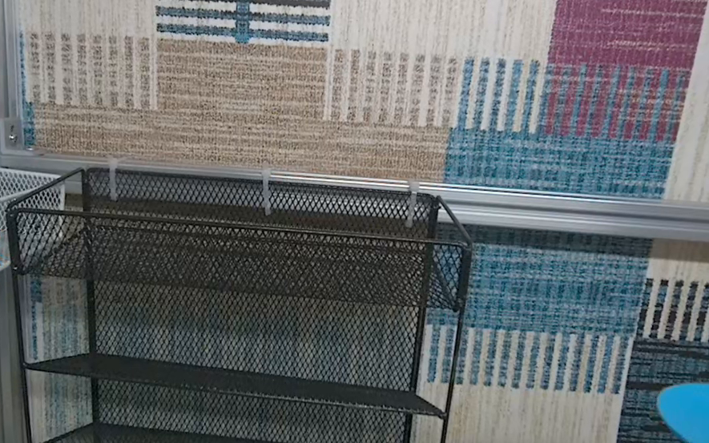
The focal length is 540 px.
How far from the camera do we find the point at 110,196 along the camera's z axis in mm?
475

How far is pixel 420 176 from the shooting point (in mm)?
528

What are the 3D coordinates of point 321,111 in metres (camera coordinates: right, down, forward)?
(-0.034, -0.097, 0.505)

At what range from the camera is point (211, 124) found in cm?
50.2

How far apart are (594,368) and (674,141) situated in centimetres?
22.7

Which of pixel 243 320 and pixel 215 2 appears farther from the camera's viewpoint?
pixel 243 320

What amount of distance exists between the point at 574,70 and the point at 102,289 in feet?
1.599

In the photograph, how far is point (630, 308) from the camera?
1.891ft

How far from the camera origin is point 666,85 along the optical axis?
52.3cm

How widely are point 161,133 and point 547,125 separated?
367 mm

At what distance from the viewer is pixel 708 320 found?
0.585 m

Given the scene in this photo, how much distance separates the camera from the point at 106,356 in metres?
0.522

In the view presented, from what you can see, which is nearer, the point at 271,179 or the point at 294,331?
the point at 271,179

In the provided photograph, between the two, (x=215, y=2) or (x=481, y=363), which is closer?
(x=215, y=2)

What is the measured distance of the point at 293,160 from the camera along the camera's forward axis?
515 millimetres

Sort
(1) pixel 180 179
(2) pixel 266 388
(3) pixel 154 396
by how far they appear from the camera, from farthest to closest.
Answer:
(3) pixel 154 396 > (2) pixel 266 388 > (1) pixel 180 179

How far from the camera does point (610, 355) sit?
586mm

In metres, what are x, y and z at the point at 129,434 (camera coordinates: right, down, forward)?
(-0.233, 0.204, 0.538)

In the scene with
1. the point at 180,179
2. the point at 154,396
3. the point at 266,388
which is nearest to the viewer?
the point at 180,179

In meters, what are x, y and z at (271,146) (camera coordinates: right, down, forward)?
(-0.082, -0.068, 0.511)

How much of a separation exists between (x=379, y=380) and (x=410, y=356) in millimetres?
40

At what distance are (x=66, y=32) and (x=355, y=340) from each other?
15.40 inches

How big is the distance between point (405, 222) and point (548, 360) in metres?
0.226
